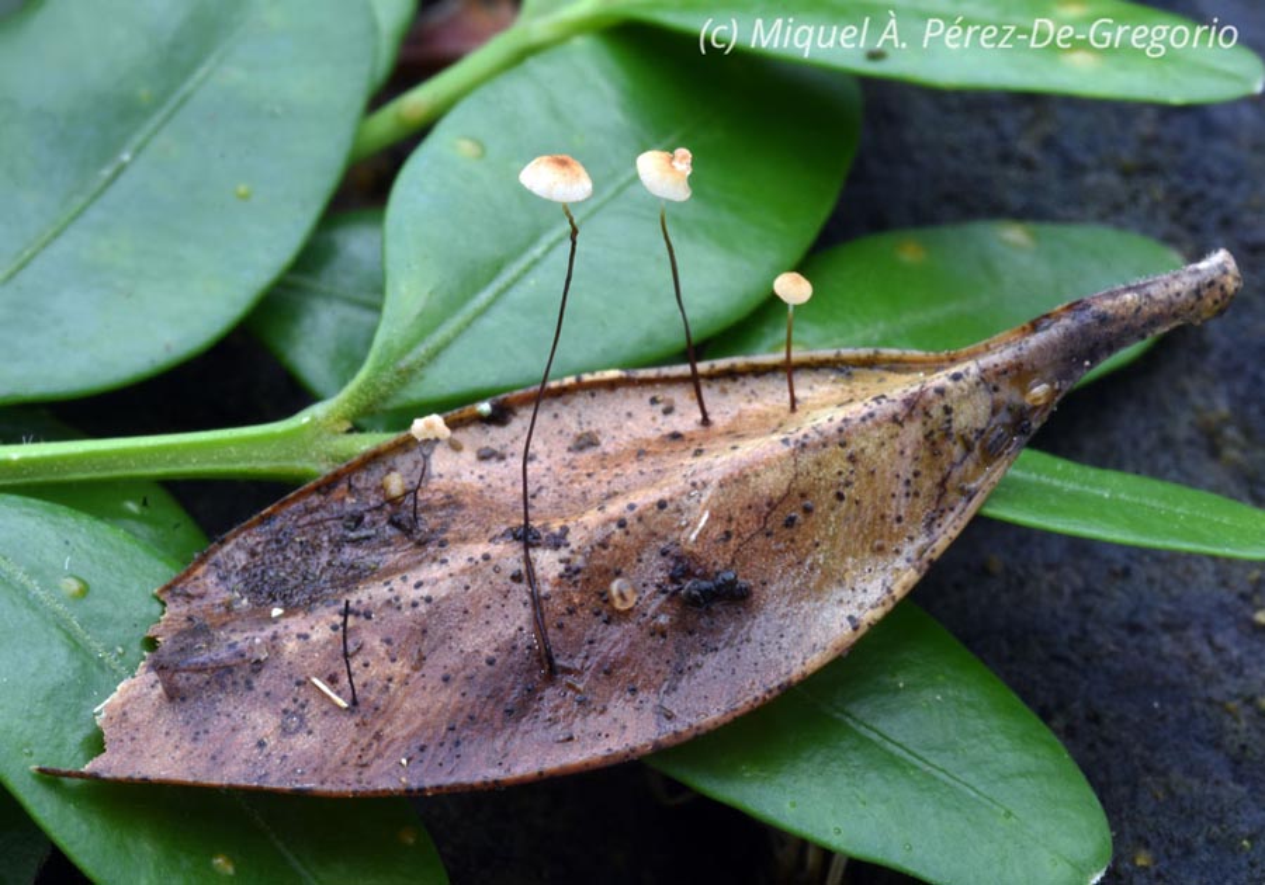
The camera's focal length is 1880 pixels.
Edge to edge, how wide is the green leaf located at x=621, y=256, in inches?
0.3 inches

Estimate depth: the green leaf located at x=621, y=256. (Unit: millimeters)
42 millimeters

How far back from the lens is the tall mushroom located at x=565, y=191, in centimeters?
3.5 centimeters

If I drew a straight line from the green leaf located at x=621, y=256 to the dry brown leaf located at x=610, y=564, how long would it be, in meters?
0.009 meters

